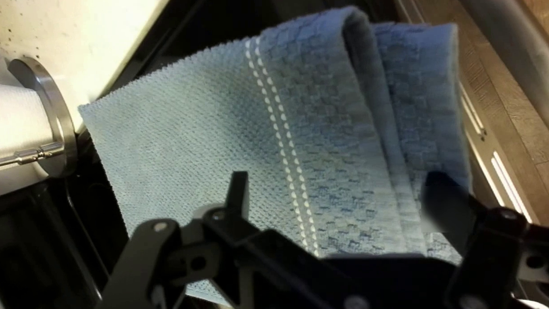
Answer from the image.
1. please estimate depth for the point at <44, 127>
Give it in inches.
roughly 16in
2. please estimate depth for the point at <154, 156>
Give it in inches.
roughly 12in
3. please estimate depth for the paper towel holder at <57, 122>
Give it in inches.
roughly 16in
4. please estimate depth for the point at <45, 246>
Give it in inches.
roughly 20in
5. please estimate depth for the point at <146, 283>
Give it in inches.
roughly 3in
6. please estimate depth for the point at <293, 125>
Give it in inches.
roughly 7in
